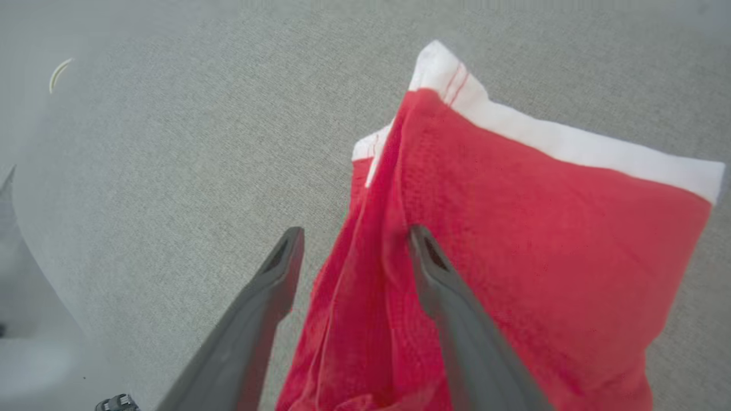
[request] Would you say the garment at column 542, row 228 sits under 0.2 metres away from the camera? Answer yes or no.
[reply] Yes
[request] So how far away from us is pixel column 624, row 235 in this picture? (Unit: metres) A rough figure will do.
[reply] 0.14 metres
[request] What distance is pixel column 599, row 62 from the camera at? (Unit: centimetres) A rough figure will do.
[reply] 16 centimetres
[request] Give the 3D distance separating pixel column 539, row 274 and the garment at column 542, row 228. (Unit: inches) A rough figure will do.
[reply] 1 inch
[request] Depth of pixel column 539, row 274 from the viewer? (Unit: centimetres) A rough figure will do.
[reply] 14 centimetres
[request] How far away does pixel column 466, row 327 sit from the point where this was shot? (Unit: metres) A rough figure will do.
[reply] 0.07 metres
